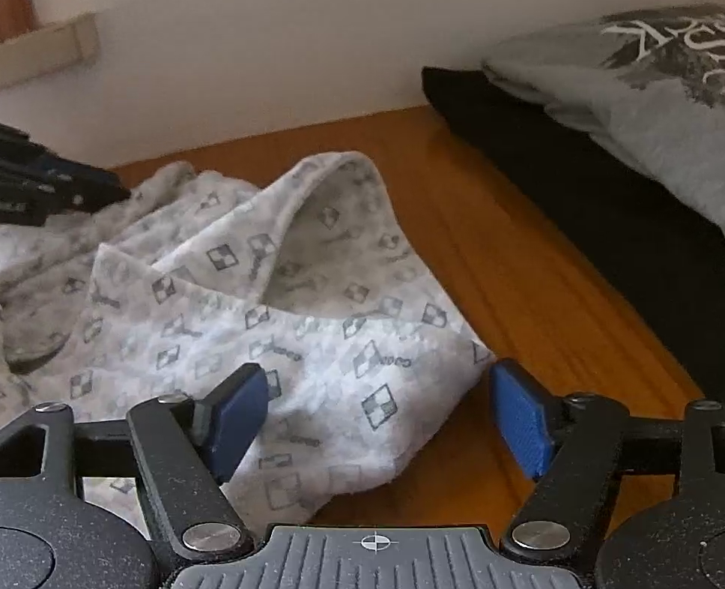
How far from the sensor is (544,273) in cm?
21.2

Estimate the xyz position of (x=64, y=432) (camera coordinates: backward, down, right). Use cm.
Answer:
(-8.1, 2.4, -4.8)

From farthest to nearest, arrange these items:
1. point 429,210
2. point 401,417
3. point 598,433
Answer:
point 429,210 → point 401,417 → point 598,433

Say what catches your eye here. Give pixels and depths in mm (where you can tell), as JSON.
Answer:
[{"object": "window sill", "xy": [15, 55]}, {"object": "wooden table", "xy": [554, 279], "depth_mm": 208}, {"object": "folded black garment", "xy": [591, 204], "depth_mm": 219}]

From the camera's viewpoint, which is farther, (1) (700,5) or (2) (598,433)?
(1) (700,5)

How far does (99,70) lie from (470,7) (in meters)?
0.263

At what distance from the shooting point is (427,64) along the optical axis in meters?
0.367

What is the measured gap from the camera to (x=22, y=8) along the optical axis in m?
0.294

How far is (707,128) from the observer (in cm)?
18.6

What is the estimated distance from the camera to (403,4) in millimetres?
342

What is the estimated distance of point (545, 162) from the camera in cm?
25.3

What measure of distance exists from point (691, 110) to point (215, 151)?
0.963ft

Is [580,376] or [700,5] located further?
[700,5]

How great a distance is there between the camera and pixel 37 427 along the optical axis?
82 mm

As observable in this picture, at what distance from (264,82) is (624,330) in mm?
288

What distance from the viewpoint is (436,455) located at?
0.463 feet

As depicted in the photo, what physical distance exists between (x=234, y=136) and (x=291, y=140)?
0.048 m

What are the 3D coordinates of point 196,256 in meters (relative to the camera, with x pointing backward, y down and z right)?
(-0.183, -0.012, -0.056)
